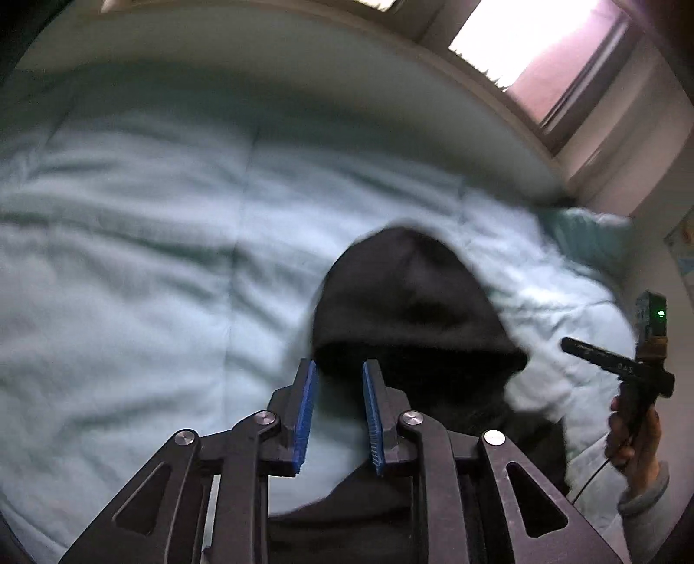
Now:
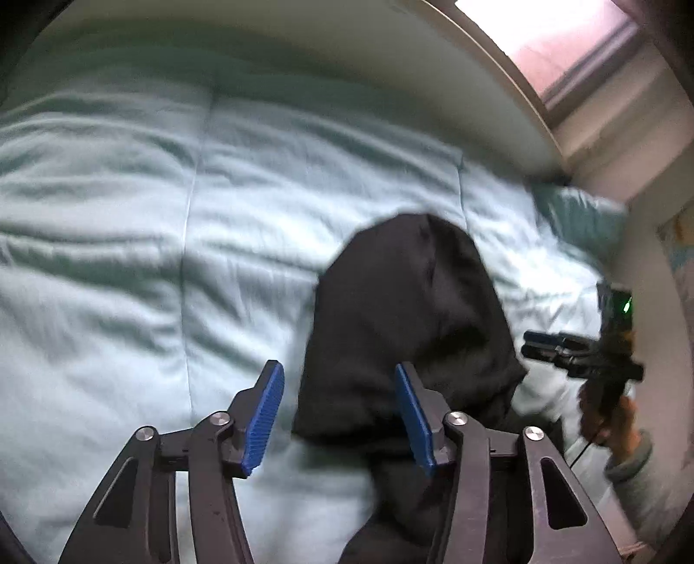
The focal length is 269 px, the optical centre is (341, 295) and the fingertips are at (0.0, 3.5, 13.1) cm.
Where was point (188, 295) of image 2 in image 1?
[237, 270]
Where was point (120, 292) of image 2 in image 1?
[183, 266]
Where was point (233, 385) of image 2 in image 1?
[263, 335]
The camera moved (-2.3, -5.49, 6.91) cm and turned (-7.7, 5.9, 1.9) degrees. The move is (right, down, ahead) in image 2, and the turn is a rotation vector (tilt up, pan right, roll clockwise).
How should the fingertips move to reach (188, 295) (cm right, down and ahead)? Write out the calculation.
Match in image 1: (237, 270)
Lens distortion: large, but it has little effect on this depth
With the camera's turn undone = (237, 270) rotated by (7.7, -5.9, -1.9) degrees = (200, 235)
Shift in y = 235 - 295 = -60 px
Pixels from centre = 235 - 295 = -60 px
Depth = (focal length · move down - pixels from centre · move ahead) / shift = (269 · (-5.49) - (-60) · 6.91) / (-60) = (-1476.81 - (-414.6)) / (-60) = -1062.21 / (-60) = 17.7 cm
Right of the camera ≈ -11.4 cm
Down from the camera ≈ 0.0 cm
From the fingertips = (right, down, depth) - fingertips = (-11.4, 0.0, 17.7) - (0.0, 3.5, 13.1) = (-11.4, -3.5, 4.6) cm
Between the fingers? no
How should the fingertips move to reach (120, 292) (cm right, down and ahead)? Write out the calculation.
Match in image 1: (183, 266)
Lens distortion: too large to triangulate
Depth ≈ 14.3 cm
Right of the camera ≈ -15.8 cm
Down from the camera ≈ -0.2 cm
From the fingertips = (right, down, depth) - fingertips = (-15.8, -0.2, 14.3) - (0.0, 3.5, 13.1) = (-15.8, -3.7, 1.2) cm
Between the fingers? no
